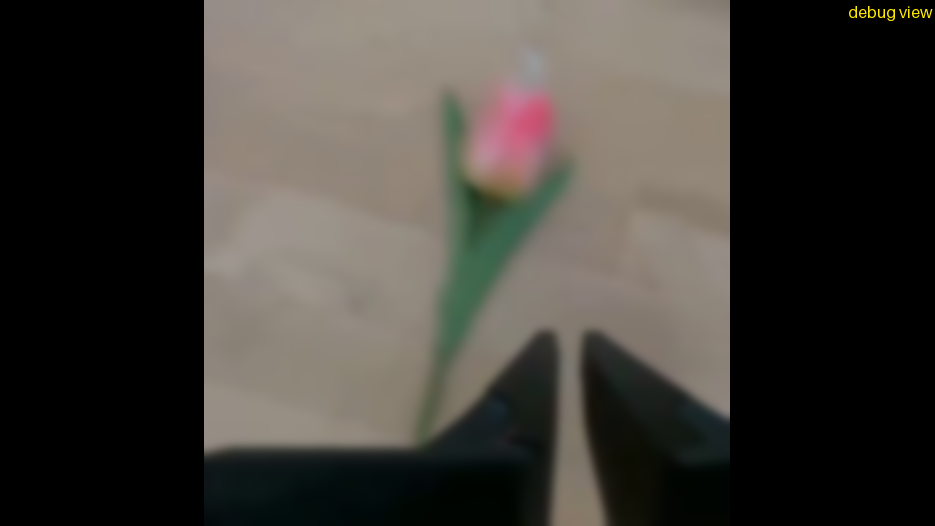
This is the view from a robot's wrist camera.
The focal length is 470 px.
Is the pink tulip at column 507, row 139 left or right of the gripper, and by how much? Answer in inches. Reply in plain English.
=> Around 0.7 in left.
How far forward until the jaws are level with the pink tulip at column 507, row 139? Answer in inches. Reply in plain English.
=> Roughly 3.6 in ahead of the tips.
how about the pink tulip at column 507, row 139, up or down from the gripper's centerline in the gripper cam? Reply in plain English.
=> Up, in the image.
